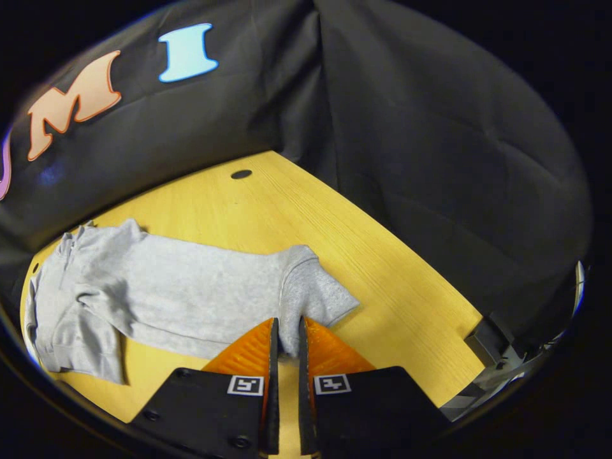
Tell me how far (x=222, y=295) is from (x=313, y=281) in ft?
0.412

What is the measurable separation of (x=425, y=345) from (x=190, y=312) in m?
0.284

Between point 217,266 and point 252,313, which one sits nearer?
point 252,313

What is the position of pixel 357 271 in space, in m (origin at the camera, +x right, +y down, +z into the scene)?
(0.070, 0.065, 0.267)

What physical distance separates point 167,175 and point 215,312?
547 millimetres

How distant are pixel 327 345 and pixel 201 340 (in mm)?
161

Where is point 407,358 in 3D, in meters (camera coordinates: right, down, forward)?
(0.114, 0.157, 0.161)

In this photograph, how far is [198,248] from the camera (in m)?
0.290

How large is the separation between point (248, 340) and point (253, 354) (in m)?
0.017

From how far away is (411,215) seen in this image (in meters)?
0.688

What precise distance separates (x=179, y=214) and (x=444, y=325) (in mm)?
524

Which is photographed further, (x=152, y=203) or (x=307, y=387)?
(x=152, y=203)

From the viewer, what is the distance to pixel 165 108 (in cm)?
38.5

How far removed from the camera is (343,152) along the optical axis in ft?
2.580

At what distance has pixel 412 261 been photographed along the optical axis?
0.273m

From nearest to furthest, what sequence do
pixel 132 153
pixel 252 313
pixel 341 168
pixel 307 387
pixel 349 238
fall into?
pixel 307 387 < pixel 252 313 < pixel 349 238 < pixel 132 153 < pixel 341 168

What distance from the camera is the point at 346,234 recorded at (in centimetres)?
33.0

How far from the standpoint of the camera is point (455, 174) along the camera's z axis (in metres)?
0.479

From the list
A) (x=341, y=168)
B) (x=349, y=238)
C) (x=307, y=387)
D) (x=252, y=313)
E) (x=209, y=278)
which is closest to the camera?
(x=307, y=387)

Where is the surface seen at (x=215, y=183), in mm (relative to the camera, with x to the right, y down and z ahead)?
(-239, -140, 496)

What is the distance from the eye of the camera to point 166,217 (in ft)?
1.244

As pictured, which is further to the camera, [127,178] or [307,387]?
[127,178]

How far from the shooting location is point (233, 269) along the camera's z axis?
265mm
